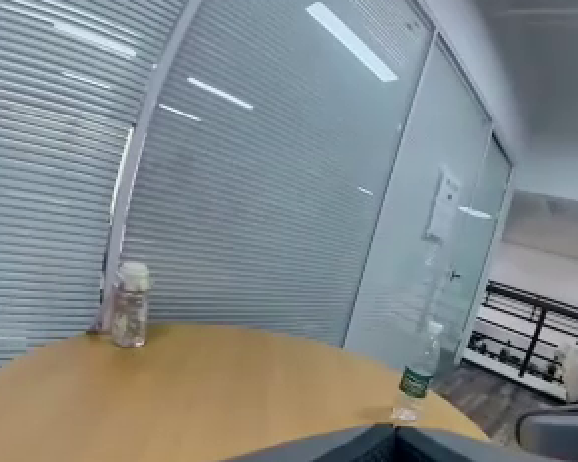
**Point (565, 237) vs point (519, 44), which is nearer the lens?**
Point (519, 44).

**Given 0.04 m, is point (571, 437) nearer the camera than that? Return a boolean.**
False

**Please tell me the depth of point (176, 265) as seen from the camera.**
0.9 m.

**Point (505, 381) or point (176, 222): which one is nearer the camera?**
Point (176, 222).

**Could you tell me how far apart point (176, 222) and point (565, 237) really are?**
4.8 m.

**Please tell me the depth of point (421, 247) as seen from the camera.**
1.7 m.

**What is the distance between point (421, 247) and point (519, 44), measured point to point?**
2.3 m.

